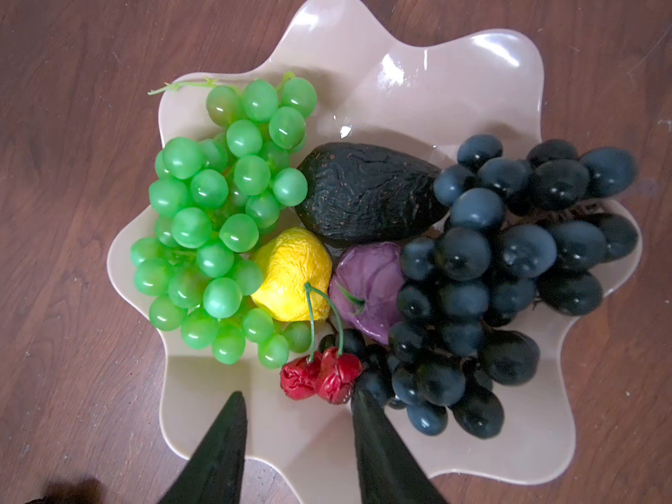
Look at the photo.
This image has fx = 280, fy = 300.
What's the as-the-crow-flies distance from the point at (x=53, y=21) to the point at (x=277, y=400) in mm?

371 millimetres

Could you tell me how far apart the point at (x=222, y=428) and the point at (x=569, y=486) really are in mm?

239 millimetres

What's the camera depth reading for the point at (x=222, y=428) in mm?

73 millimetres

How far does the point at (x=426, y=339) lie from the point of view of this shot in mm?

131 millimetres

